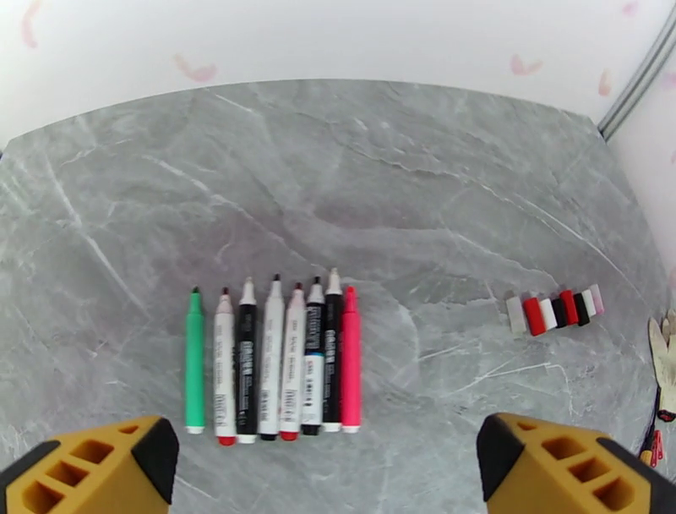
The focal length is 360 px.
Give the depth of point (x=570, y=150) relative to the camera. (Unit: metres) 0.459 m.
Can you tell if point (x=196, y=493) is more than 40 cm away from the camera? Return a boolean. False
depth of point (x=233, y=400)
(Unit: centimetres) 25.3 cm.
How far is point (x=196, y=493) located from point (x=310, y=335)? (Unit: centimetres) 16.8 cm.
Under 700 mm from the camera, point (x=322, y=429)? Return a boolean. True
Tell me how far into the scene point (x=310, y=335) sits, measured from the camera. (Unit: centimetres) 28.1 cm.
